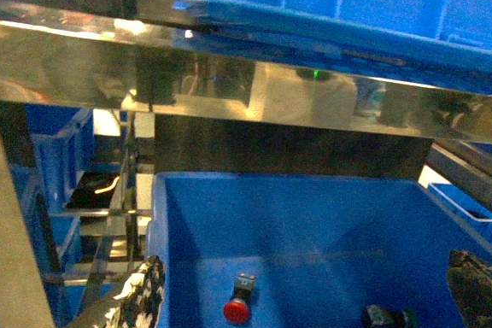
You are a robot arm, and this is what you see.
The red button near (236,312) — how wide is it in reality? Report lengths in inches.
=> For the red button near (236,312), the width is 1.5 in.
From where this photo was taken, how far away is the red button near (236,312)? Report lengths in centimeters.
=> From the viewpoint of this photo, the red button near (236,312) is 49.3 cm away.
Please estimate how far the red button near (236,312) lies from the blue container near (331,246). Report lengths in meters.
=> Measured in 3D, the distance from the red button near (236,312) to the blue container near (331,246) is 0.250 m.
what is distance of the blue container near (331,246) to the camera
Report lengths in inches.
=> Relative to the camera, the blue container near (331,246) sits at a depth of 26.4 in.
